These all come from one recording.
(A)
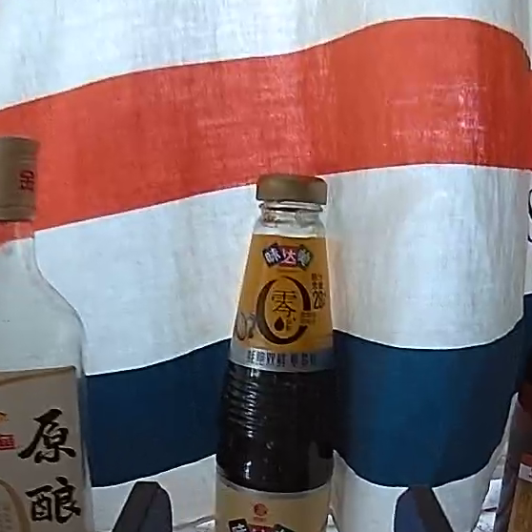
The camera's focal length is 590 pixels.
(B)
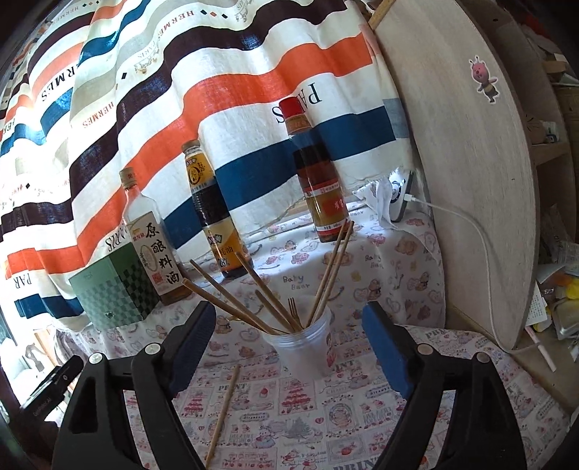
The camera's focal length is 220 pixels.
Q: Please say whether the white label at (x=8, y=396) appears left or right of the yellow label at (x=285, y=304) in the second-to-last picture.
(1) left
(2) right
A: 1
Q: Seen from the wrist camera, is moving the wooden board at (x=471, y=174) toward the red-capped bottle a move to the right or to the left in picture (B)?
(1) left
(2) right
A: 1
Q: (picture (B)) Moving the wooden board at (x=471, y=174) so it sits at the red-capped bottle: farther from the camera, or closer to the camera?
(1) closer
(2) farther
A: 2
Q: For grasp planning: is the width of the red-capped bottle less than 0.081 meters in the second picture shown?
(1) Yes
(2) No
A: 1
